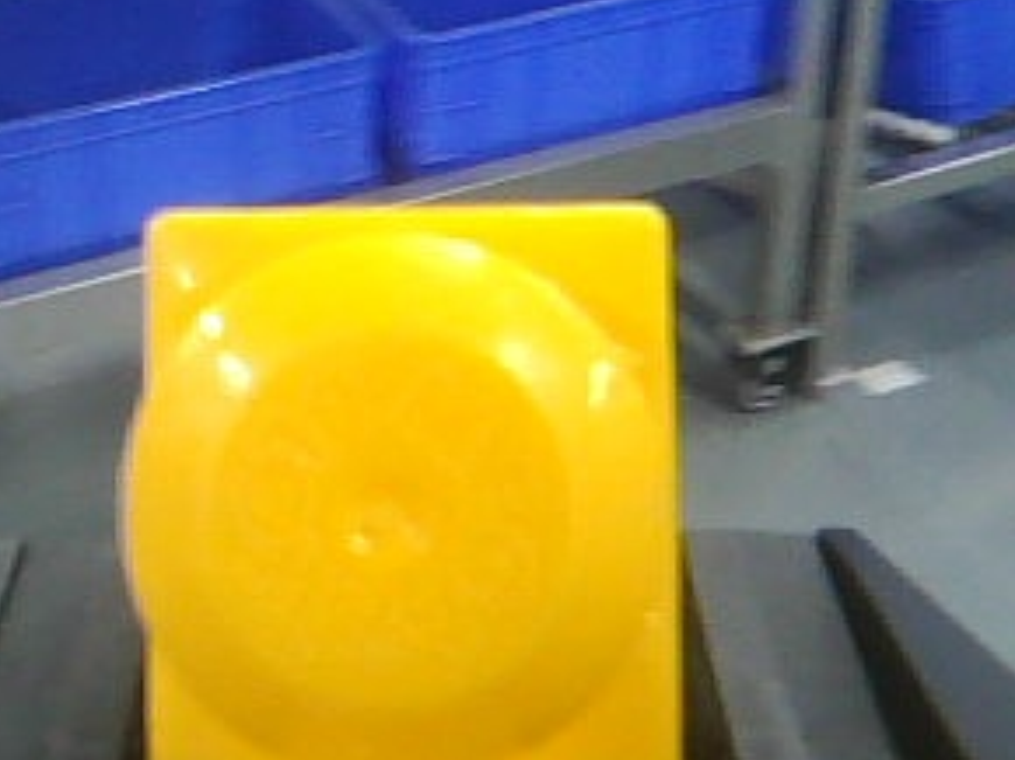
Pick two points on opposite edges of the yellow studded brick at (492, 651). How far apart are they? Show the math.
Real span ≈ 3.0 cm
Opposite edges: (145, 654), (684, 650)
Span in the image = √((684 - 145)² + (654 - 650)²) = 539 px
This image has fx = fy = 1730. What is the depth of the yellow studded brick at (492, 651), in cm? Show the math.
Distance = focal length × real span / span in the image = 1730 × 3.0 / 539 = 9.6 cm
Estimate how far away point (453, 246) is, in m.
0.10
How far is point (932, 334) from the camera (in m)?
2.12
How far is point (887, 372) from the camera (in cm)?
204.7
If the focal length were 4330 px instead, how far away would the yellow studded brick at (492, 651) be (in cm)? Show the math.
Distance = focal length × real span / span in the image = 4330 × 3.0 / 539 = 24.1 cm
